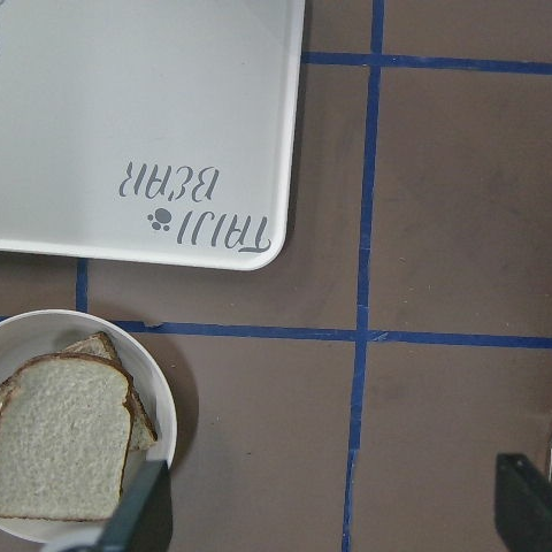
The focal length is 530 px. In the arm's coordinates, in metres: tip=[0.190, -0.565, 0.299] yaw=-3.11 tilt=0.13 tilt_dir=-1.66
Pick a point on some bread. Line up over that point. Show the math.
Bread: at (63, 431)
Going straight down, the gripper lands at: (300, 347)
Error right in the image ≈ -0.193 m
Error up in the image ≈ -0.060 m
Image right, in the arm's axes = (cos(yaw), sin(yaw)) = (cos(-3.11), sin(-3.11)) = (-1.000, -0.032)
Image up, in the arm's axes = (-sin(yaw), cos(yaw)) = (0.032, -1.000)
Move = error right * image right + error up * image up = -0.193 * (-1.000, -0.032) + (-0.060) * (0.032, -1.000) = (0.191, 0.066) m
New position = tip + move = (0.190, -0.565) + (0.191, 0.066) = (0.381, -0.499) m
Distance to move = sqrt(0.191^2 + 0.066^2) = 0.202 m
Lined up to begin with (within 0.02 m)? 0.202 >= 0.02, so no
